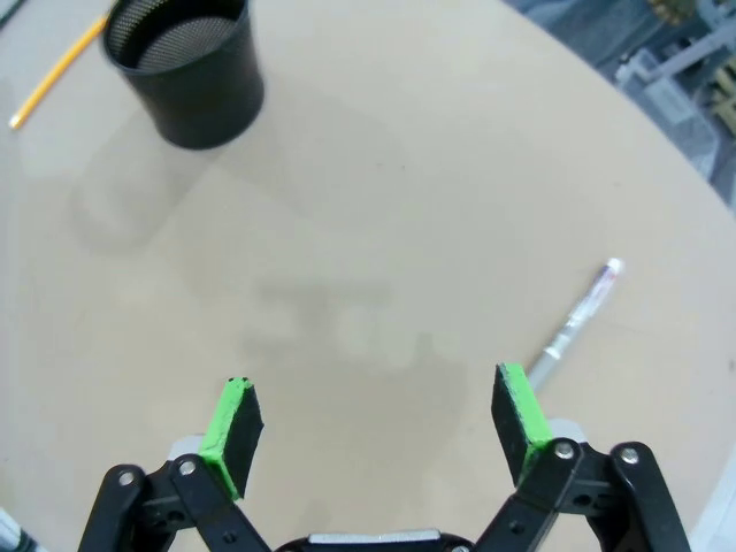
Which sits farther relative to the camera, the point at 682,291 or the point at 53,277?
the point at 682,291

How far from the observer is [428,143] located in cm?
27.4

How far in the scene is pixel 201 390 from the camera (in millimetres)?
240

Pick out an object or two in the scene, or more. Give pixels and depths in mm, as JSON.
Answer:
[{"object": "pen holder", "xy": [190, 75], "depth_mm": 173}, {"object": "whitish pen", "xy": [577, 319], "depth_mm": 278}]

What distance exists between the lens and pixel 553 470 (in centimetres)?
8.2

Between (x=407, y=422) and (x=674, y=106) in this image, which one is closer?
(x=407, y=422)

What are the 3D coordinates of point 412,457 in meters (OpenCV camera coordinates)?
(0.028, 0.113, 0.256)

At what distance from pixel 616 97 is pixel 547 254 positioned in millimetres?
181

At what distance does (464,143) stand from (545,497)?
252mm

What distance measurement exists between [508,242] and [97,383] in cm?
29.6

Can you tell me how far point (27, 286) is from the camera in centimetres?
22.5

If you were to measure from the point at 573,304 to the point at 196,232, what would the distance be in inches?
10.49

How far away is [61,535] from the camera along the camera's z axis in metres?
0.211

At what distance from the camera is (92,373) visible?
0.229m

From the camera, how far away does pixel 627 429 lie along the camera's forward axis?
11.13 inches

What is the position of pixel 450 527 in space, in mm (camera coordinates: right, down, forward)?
(57, 171, 256)

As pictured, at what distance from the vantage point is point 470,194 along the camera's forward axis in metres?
0.276

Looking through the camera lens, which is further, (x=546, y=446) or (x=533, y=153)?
(x=533, y=153)
